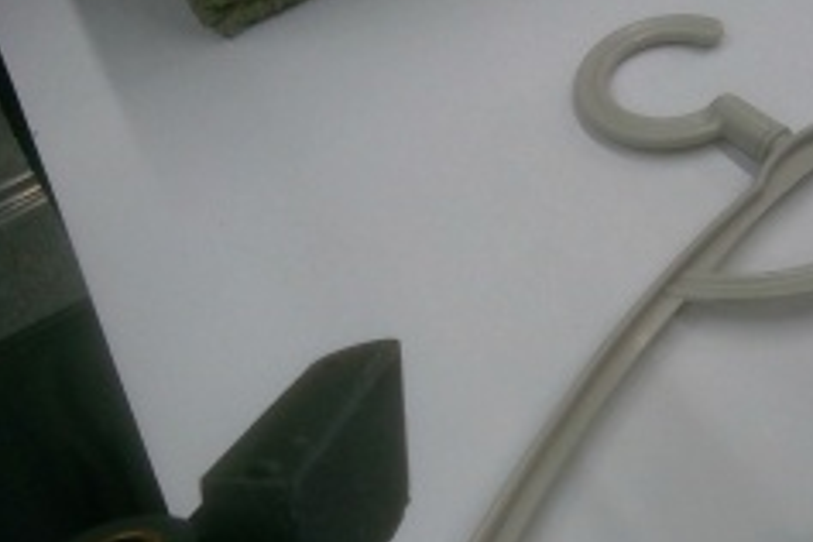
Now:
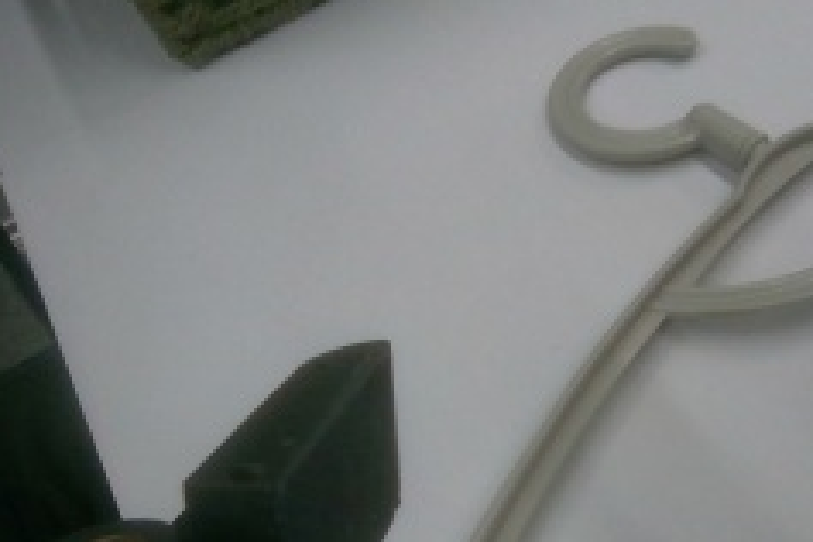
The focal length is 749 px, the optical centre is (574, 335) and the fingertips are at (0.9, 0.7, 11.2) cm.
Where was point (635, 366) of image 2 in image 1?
[651, 348]
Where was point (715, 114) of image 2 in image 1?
[738, 105]
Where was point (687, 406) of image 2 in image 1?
[698, 391]
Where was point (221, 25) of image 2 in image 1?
out of view
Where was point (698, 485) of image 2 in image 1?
[707, 465]
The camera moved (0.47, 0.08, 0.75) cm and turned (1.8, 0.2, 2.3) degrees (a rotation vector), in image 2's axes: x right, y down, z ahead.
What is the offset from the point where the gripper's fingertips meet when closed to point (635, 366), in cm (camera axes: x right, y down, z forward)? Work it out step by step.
Match in image 1: (651, 348)
Lens distortion: small
Without the rotation = (651, 348) rotated by (-1.8, -0.2, -2.3) degrees = (649, 368)
Shift in x = 649 - 635 = 14 px
Pixels from centre = 649 - 574 = 75 px
Depth = (focal length * move right - pixels from centre * move ahead) / shift = (749 * 0.47 - 75 * 0.75) / 14 = (352.03 - 56.25) / 14 = 295.78 / 14 = 21.1 cm
Right of the camera = (x - centre x) * depth / focal length = (635 - 574) * 21.1 / 749 = 1.7 cm
Down from the camera = (y - centre y) * depth / focal length = (366 - 335) * 21.1 / 749 = 0.9 cm
Offset = (right, down, depth) - fingertips = (1.7, 0.9, 21.1) - (0.9, 0.7, 11.2) = (0.8, 0.2, 9.9) cm
Is that point where the fingertips would close? no
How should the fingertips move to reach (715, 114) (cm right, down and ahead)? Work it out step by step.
Match in image 1: (738, 105)
Lens distortion: small
Without the rotation = (738, 105) rotated by (-1.8, -0.2, -2.3) degrees = (725, 124)
Shift in x = 725 - 715 = 10 px
Pixels from centre = 725 - 574 = 151 px
Depth = (focal length * move right - pixels from centre * move ahead) / shift = (749 * 0.47 - 151 * 0.75) / 10 = (352.03 - 113.25) / 10 = 238.78 / 10 = 23.9 cm
Right of the camera = (x - centre x) * depth / focal length = (715 - 574) * 23.9 / 749 = 4.5 cm
Down from the camera = (y - centre y) * depth / focal length = (114 - 335) * 23.9 / 749 = -7.1 cm
Offset = (right, down, depth) - fingertips = (4.5, -7.1, 23.9) - (0.9, 0.7, 11.2) = (3.6, -7.8, 12.7) cm
Is that point where the fingertips would close? no
